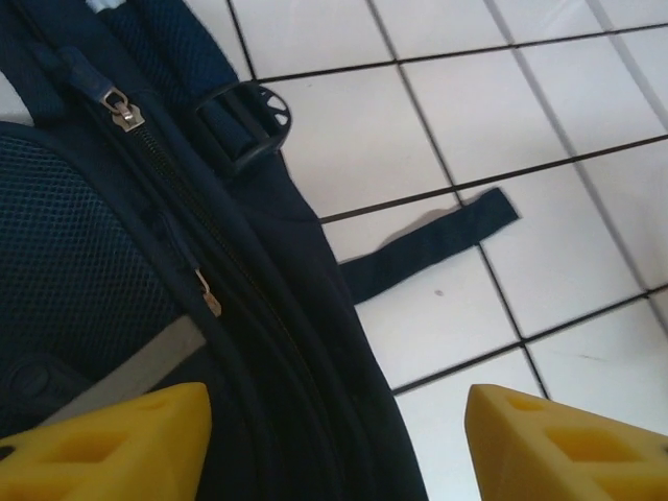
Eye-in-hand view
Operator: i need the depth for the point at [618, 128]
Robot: About 12.0 in.
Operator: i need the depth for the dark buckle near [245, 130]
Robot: About 6.2 in.
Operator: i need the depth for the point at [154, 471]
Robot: About 2.7 in.
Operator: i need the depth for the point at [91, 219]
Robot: About 4.5 in.
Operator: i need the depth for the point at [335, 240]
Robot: About 9.2 in.
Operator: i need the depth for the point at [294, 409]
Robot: About 4.6 in.
